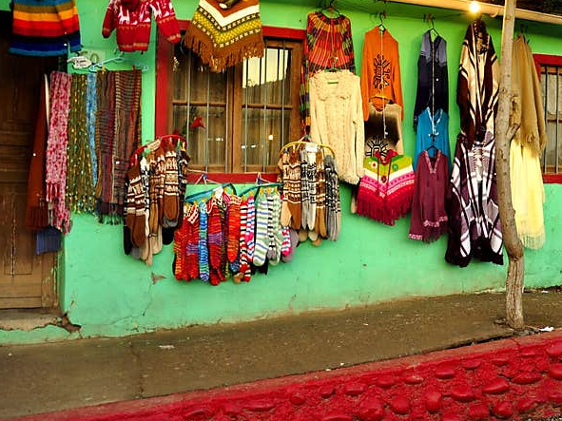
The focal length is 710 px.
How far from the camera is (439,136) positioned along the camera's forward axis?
6.99 metres

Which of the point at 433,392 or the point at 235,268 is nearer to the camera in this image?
the point at 433,392

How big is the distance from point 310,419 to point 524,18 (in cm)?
488

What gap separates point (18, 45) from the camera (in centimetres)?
539

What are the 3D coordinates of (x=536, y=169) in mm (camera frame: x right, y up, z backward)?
(2740, 438, -7457)

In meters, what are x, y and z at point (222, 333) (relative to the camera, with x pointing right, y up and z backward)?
(-0.49, -1.03, -5.96)

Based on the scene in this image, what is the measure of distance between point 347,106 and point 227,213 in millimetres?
1535

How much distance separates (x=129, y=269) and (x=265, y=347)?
52.6 inches

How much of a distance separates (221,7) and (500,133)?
100 inches

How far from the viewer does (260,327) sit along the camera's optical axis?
6.14m

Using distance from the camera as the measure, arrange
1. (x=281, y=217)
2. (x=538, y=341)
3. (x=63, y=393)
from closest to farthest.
1. (x=63, y=393)
2. (x=538, y=341)
3. (x=281, y=217)

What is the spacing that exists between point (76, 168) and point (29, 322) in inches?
49.7

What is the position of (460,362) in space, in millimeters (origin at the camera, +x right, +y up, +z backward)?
(1266, -1071, -4938)

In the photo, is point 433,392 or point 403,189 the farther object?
point 403,189

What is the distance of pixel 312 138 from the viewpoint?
6.43m

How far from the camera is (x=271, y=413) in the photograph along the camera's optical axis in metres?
4.33

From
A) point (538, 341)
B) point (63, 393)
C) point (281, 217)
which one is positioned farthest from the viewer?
point (281, 217)

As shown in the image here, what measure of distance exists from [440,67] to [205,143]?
2492 mm

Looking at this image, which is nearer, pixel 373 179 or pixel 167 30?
pixel 167 30

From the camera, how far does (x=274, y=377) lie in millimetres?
4734

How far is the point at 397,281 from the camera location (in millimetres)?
6959

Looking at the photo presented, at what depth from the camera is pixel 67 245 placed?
5.74m

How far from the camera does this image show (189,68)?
6.27 metres
